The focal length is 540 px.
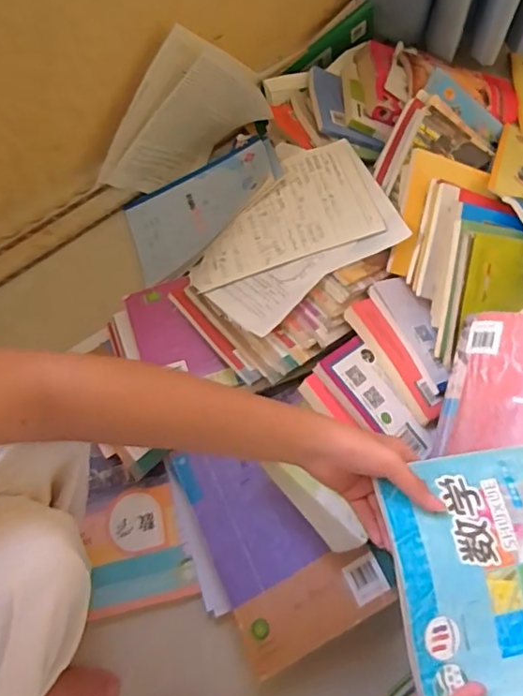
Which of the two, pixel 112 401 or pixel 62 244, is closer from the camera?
pixel 112 401

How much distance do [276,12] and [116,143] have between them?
31.6 centimetres

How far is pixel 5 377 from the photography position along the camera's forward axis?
1.046 feet

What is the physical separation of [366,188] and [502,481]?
41.0 cm

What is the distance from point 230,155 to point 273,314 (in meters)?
0.34

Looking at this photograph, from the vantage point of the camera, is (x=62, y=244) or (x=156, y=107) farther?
(x=62, y=244)

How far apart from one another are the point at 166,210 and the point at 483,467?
61.3 centimetres

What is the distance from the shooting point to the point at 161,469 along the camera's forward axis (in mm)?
738

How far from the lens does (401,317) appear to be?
2.221ft

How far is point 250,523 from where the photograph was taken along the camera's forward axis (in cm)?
66.7

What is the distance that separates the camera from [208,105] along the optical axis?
782 millimetres

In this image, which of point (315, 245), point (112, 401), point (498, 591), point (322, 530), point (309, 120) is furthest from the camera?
point (309, 120)

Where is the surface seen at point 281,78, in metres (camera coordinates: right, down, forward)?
(0.034, -0.450, 0.840)

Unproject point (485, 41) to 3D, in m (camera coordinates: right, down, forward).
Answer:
(0.381, -0.523, 0.841)

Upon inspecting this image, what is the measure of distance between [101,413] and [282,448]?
0.14 m

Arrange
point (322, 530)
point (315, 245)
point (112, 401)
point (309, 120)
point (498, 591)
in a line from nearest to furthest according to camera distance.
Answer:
point (112, 401)
point (498, 591)
point (322, 530)
point (315, 245)
point (309, 120)

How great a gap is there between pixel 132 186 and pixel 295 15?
37.9 centimetres

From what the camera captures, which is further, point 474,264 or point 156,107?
point 156,107

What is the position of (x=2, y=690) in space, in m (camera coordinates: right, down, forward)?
(-0.147, 0.191, 0.348)

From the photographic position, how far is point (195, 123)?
0.81m

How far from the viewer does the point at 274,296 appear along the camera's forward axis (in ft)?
2.23

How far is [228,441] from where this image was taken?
0.42 m

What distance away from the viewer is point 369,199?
702 mm
